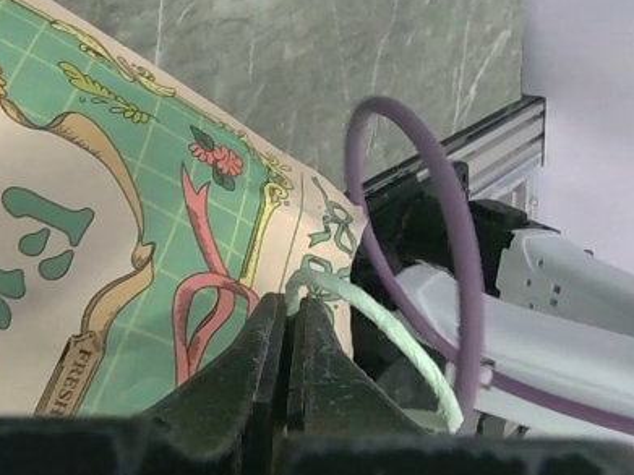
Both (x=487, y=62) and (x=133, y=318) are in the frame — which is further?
(x=487, y=62)

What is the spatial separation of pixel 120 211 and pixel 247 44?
27.9cm

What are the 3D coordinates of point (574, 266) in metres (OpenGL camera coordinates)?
(0.182, -0.021, -0.447)

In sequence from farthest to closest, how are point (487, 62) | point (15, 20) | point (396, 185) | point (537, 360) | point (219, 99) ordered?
point (487, 62)
point (396, 185)
point (219, 99)
point (537, 360)
point (15, 20)

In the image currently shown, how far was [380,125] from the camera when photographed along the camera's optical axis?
22.48 inches

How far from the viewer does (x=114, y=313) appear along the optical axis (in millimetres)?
190

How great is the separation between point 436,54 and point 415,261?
0.200 metres

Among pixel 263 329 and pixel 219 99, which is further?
pixel 219 99

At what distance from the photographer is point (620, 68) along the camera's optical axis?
0.716 metres

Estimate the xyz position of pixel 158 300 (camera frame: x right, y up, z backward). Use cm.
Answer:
(-4.9, -1.9, -19.6)

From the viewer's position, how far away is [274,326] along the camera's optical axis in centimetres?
12.0

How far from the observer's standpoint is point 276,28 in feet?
1.492

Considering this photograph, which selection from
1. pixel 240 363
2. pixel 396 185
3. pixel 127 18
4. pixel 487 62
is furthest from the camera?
pixel 487 62

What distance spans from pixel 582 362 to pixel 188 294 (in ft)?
0.615

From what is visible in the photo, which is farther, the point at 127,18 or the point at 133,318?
the point at 127,18

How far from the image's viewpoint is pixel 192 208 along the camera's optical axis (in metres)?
0.201

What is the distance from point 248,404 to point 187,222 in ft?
0.401

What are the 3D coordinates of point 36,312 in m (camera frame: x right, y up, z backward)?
(-0.079, -0.021, -0.180)

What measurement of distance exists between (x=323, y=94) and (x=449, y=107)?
0.193 meters

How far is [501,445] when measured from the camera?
34 millimetres

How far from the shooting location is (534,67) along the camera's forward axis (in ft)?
2.581

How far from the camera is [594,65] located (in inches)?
28.94

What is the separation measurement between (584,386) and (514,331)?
1.54 inches
